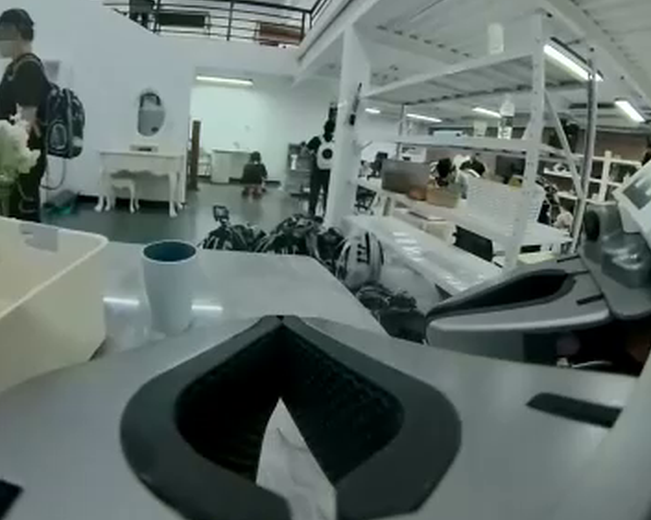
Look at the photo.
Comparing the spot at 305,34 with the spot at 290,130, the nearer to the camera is the spot at 305,34.
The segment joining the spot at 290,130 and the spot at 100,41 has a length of 4.0 meters.
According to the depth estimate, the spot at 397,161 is 1.9 meters from the camera.
